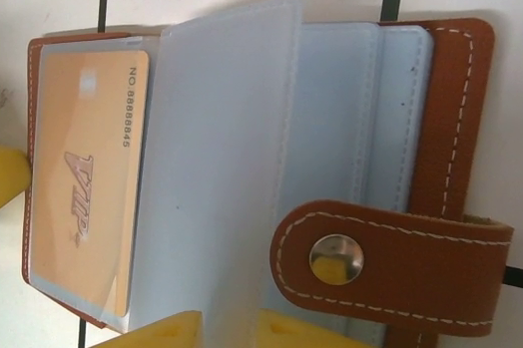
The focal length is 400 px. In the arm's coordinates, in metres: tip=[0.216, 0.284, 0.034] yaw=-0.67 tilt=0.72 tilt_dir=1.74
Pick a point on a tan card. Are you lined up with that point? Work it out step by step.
Tan card: pixel (91, 108)
Spot straight below the gripper: (234, 324)
Offset right in the image ≈ -0.058 m
Offset up in the image ≈ 0.060 m
Image right, in the arm's axes = (cos(yaw), sin(yaw)) = (cos(-0.67), sin(-0.67)) = (0.784, -0.621)
Image up, in the arm's axes = (-sin(yaw), cos(yaw)) = (0.621, 0.784)
Move = offset right * image right + offset up * image up = -0.058 * (0.784, -0.621) + 0.060 * (0.621, 0.784) = (-0.008, 0.083) m
New position = tip + move = (0.216, 0.284) + (-0.008, 0.083) = (0.208, 0.367) m
Length of the move = sqrt((-0.008)^2 + 0.083^2) = 0.083 m
Lined up (within 0.02 m)? 0.083 >= 0.02, so no
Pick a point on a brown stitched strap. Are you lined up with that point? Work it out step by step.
Brown stitched strap: pixel (430, 277)
Spot straight below the gripper: (234, 324)
Offset right in the image ≈ 0.043 m
Offset up in the image ≈ 0.016 m
Image right, in the arm's axes = (cos(yaw), sin(yaw)) = (cos(-0.67), sin(-0.67)) = (0.784, -0.621)
Image up, in the arm's axes = (-sin(yaw), cos(yaw)) = (0.621, 0.784)
Move = offset right * image right + offset up * image up = 0.043 * (0.784, -0.621) + 0.016 * (0.621, 0.784) = (0.044, -0.014) m
New position = tip + move = (0.216, 0.284) + (0.044, -0.014) = (0.260, 0.270) m
Length of the move = sqrt(0.044^2 + (-0.014)^2) = 0.046 m
Lined up (within 0.02 m)? 0.046 >= 0.02, so no
